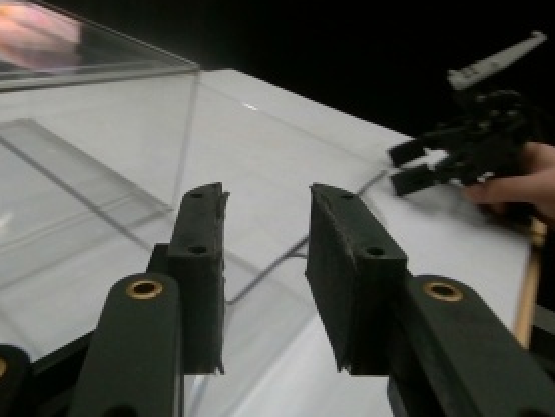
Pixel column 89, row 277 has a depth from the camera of 9.6 inches.
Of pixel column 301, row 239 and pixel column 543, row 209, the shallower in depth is pixel column 301, row 239.
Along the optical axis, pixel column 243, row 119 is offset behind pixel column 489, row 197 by 4.1 inches.
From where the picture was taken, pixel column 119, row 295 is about 2.5 inches away.
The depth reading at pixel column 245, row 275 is 11.3 inches.
